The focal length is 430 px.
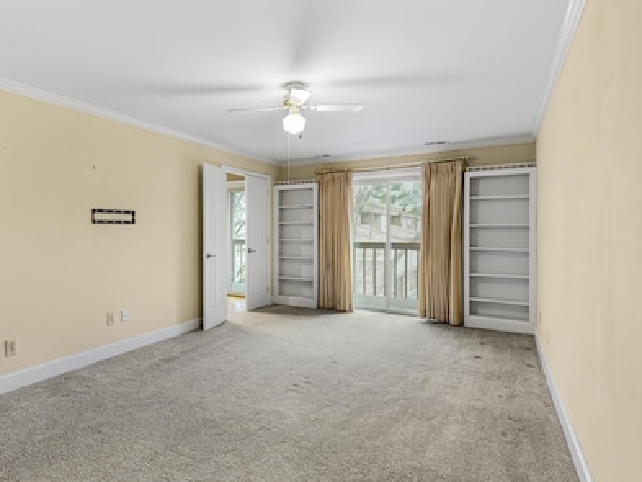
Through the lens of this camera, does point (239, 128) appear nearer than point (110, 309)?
No

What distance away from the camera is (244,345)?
4.69m

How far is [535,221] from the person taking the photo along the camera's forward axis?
5569 millimetres

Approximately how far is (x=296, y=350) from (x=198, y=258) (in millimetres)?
1757

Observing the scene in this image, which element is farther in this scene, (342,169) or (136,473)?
(342,169)

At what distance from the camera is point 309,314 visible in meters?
6.49

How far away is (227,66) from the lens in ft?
9.74

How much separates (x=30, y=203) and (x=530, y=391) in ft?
14.1

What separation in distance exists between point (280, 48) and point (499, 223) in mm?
4227

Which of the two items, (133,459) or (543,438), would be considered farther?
(543,438)

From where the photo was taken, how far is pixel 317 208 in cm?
701

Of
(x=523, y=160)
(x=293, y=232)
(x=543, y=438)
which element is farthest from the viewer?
(x=293, y=232)

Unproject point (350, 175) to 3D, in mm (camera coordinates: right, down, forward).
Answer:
(396, -1012, 6782)

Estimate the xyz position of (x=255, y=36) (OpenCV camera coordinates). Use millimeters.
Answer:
(-405, -1236, 2540)

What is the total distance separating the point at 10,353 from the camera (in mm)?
3123

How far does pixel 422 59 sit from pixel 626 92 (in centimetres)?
166

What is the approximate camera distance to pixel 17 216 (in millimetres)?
3145

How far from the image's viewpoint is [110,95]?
3483mm

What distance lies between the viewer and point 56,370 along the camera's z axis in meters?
3.47

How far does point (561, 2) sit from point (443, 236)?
393 cm

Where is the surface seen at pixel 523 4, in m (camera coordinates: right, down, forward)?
(1.03, -1.24, 2.43)

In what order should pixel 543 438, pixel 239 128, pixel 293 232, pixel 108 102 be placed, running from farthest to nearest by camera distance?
pixel 293 232
pixel 239 128
pixel 108 102
pixel 543 438

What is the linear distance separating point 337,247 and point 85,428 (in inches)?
185
